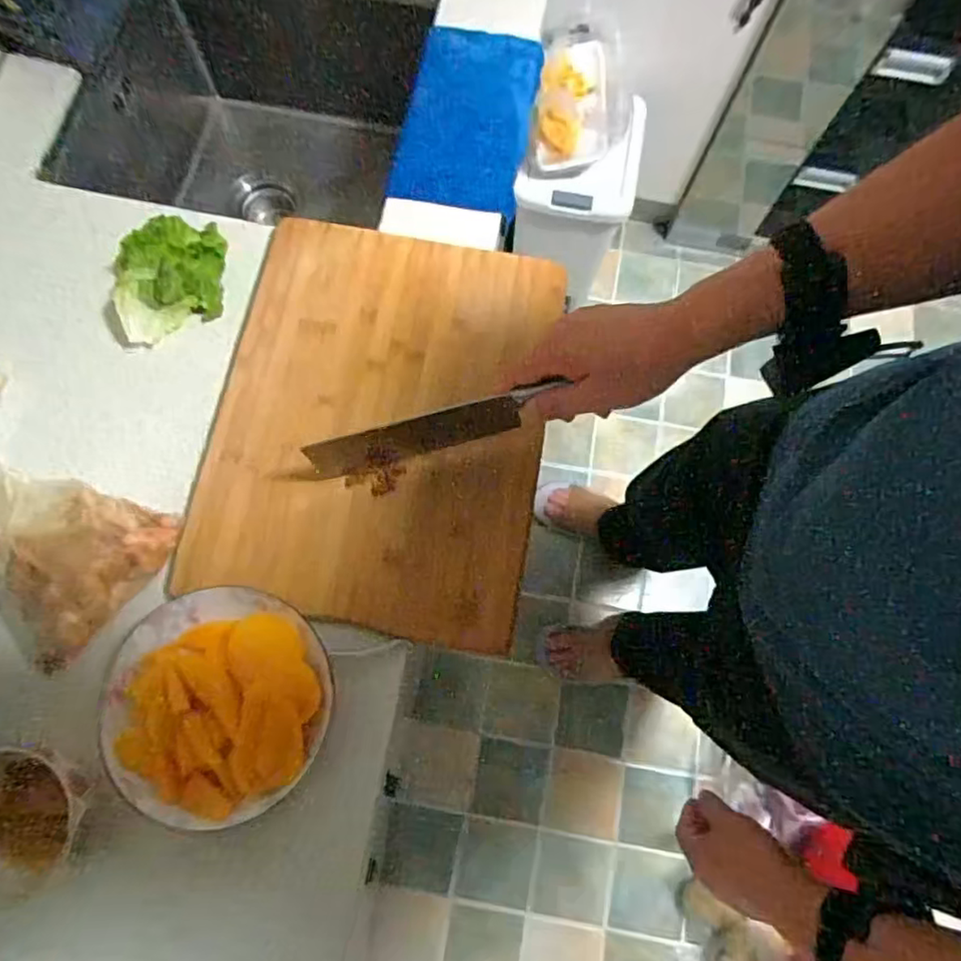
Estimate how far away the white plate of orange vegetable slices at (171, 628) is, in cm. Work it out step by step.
Edges: (217, 586), (217, 831)
Real span: about 19.2 cm
Apparent span = 831 - 586 = 245 px
Focal length: about 620 px
Distance from the camera = focal length * real span / apparent span = 620 * 19.2 / 245 = 48.6 cm
